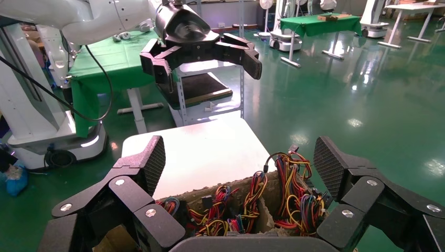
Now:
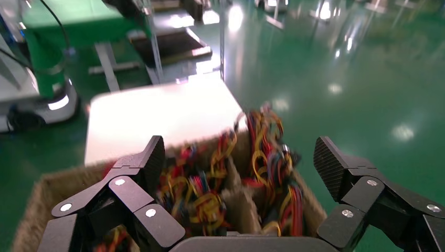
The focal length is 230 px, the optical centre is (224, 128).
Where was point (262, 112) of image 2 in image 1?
[289, 154]
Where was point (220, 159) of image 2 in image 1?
[252, 199]
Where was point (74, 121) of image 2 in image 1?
[102, 158]
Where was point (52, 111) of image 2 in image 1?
[83, 149]
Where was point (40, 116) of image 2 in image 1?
[73, 154]
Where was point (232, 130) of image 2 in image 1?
[262, 170]
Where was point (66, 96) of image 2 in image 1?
[97, 136]
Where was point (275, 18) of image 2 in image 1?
[290, 57]
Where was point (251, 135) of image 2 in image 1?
[281, 177]
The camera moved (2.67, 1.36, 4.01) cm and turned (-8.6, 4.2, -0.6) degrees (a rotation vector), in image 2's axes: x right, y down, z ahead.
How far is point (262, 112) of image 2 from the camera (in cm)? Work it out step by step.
Same point in image 1: (289, 154)
Lens distortion: small
Without the rotation = (289, 154) rotated by (8.6, -4.2, 0.6) degrees = (271, 120)
Parallax in x = 271 - 262 = 9 px, too small to triangulate
Depth by eye ≈ 44.1 cm
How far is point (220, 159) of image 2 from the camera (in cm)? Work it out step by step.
Same point in image 1: (252, 199)
Lens distortion: small
Without the rotation = (252, 199) rotated by (8.6, -4.2, 0.6) degrees = (234, 162)
Parallax in x = 234 - 220 = 14 px
Pixels from centre = 234 - 224 = 10 px
Depth = (focal length * move right - pixels from centre * move ahead) / parallax = (230 * 2.67 - 10 * 4.01) / 14 = (614.1 - 40.1) / 14 = 574 / 14 = 41.0 cm
